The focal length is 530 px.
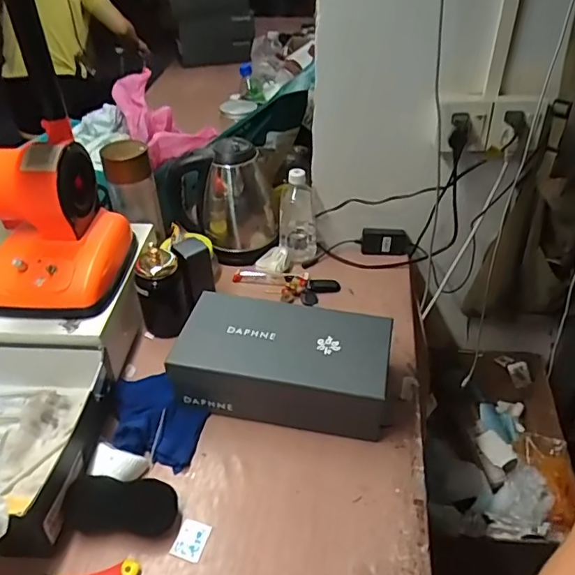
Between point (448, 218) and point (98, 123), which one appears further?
point (98, 123)

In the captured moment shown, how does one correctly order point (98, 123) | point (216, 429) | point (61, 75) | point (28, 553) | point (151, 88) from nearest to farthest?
point (28, 553), point (216, 429), point (98, 123), point (61, 75), point (151, 88)

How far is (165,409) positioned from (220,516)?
6.59 inches

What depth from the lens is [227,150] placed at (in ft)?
3.14

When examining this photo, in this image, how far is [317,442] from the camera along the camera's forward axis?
28.97 inches

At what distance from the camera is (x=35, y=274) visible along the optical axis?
76.6 cm

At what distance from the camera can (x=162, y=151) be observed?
3.480ft

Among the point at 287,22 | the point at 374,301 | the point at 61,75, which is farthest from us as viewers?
the point at 287,22

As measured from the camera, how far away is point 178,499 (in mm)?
676

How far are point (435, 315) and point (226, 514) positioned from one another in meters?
0.68

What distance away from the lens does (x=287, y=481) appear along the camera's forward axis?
696 millimetres

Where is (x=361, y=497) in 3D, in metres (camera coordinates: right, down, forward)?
(0.094, 0.267, 0.675)

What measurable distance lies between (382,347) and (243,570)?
0.33 meters

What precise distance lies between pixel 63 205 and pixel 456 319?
82.8 cm

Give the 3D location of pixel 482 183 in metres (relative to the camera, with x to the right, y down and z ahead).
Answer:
(0.348, -0.186, 0.947)

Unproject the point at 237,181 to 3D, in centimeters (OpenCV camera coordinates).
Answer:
(-9.5, -20.1, 101.0)

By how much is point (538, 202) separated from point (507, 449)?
1.659 feet

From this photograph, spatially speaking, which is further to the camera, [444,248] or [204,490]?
[444,248]

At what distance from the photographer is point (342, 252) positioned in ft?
3.50

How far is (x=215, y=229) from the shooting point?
1.04 m

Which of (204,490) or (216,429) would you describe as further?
(216,429)

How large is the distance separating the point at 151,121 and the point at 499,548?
1.01 meters

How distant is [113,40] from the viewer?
80.29 inches
